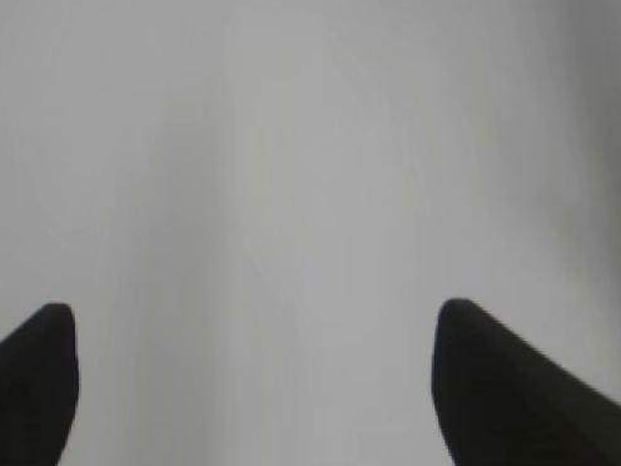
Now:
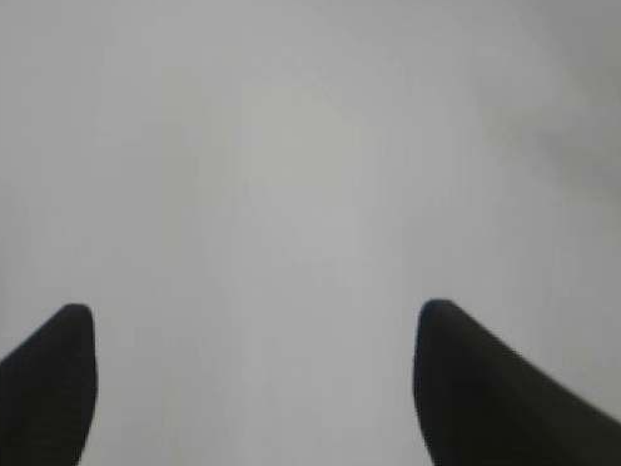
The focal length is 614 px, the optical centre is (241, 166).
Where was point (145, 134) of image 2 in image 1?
[154, 177]
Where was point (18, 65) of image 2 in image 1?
[22, 81]
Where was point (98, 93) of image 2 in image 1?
[105, 122]
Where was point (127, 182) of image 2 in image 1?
[137, 236]
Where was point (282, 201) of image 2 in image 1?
[285, 264]
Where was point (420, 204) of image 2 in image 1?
[416, 274]
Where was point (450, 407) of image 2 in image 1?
on the gripper
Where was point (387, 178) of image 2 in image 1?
[387, 241]
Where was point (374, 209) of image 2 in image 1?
[372, 278]
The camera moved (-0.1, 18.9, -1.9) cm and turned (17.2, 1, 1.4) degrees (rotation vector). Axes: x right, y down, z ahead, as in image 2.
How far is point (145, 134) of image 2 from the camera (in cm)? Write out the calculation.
In image 1: (154, 177)
Lens distortion: small
Corrected for the turn = (154, 177) rotated by (-17.2, -1, -1.4) degrees = (141, 371)
Disparity in y = 371 - 134 = 237 px
Pixels from centre = 371 - 166 = 205 px
Depth = (focal length × move down - pixels from centre × move ahead) / disparity = (614 × 18.9 - 205 × (-1.9)) / 237 = (11604.6 - (-389.5)) / 237 = 11994.1 / 237 = 50.6 cm
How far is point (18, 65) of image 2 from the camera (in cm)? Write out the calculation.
In image 1: (22, 81)
Lens distortion: small
Corrected for the turn = (22, 81) rotated by (-17.2, -1, -1.4) degrees = (9, 272)
Disparity in y = 272 - 65 = 207 px
Pixels from centre = 272 - 166 = 106 px
Depth = (focal length × move down - pixels from centre × move ahead) / disparity = (614 × 18.9 - 106 × (-1.9)) / 207 = (11604.6 - (-201.4)) / 207 = 11806 / 207 = 57.0 cm
